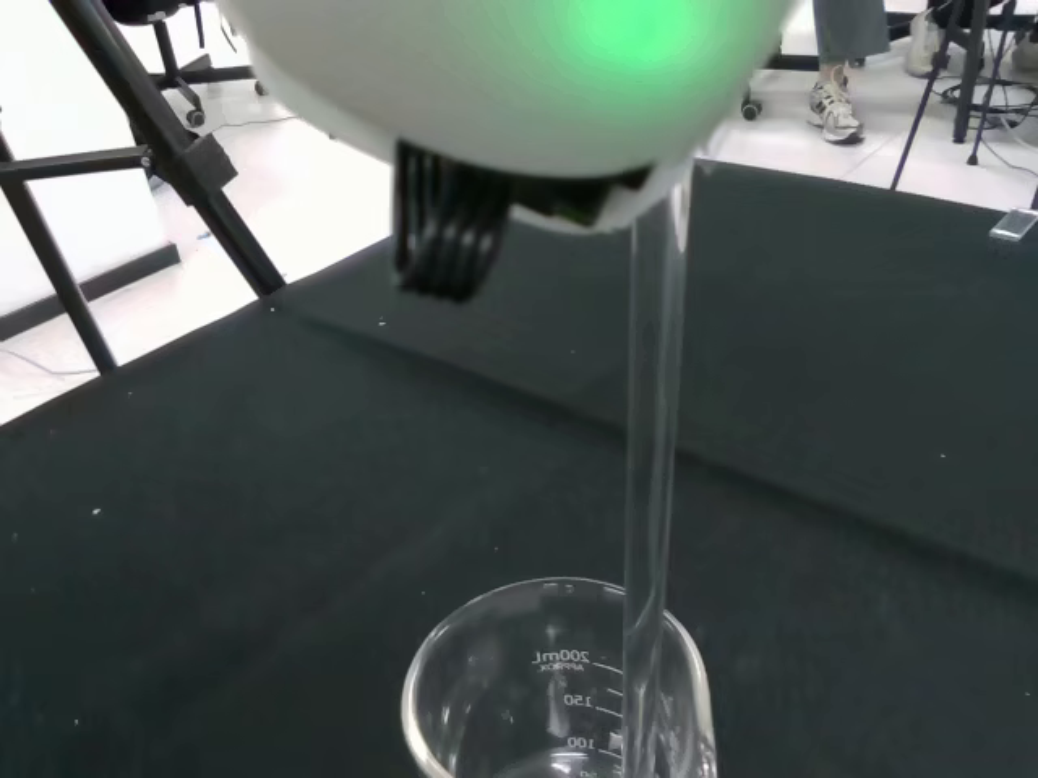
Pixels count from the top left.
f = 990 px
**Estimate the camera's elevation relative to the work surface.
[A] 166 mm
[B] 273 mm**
[B]

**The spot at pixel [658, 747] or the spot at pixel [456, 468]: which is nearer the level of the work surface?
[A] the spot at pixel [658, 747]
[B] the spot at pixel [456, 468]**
[B]

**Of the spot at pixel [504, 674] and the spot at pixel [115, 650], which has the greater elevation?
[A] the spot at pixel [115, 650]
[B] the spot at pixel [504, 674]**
[B]

